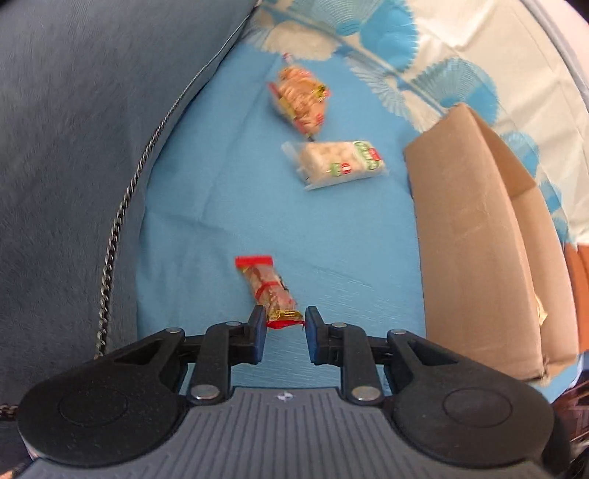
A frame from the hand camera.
Input: Tell me how far into the scene the dark blue cushion at (81,110) sits, measured from the camera. In cm, please. Use a full sentence.
Output: The estimated depth of the dark blue cushion at (81,110) from the camera is 7.4 centimeters.
Input: What's the as-the-crow-flies distance from the red-ended snack bar at (271,291) to the dark blue cushion at (81,110) in cm? Use a full sentence.
Output: As the crow flies, the red-ended snack bar at (271,291) to the dark blue cushion at (81,110) is 13.9 centimeters.
Input: Which of the red-ended snack bar at (271,291) and the orange snack bag at (300,99) is at the greater distance from the camera? Use a full sentence.
Output: When the red-ended snack bar at (271,291) and the orange snack bag at (300,99) are compared by camera distance, the farther is the orange snack bag.
Input: What's the depth of the white rice-cracker pack at (337,164) in this frame in cm? Use a full sentence.
Output: The distance between the lens and the white rice-cracker pack at (337,164) is 25.6 centimeters.
Input: How far off is point (173,159) from the orange snack bag at (300,99) in cm? Use a full sentence.
Output: distance from the orange snack bag at (300,99) to point (173,159) is roughly 14.7 centimeters
Input: What's the camera's distance to point (74,162) in cm? Tell me briefly.
Output: The distance between the lens and point (74,162) is 8.0 centimeters.
Input: Please verify whether the lens is less than 17 centimeters from point (445,215). Reply YES or NO.
Output: NO
Input: Going by depth from the camera, is point (300,134) the nearer one relative to point (331,68)? Reply YES or NO.
Output: YES
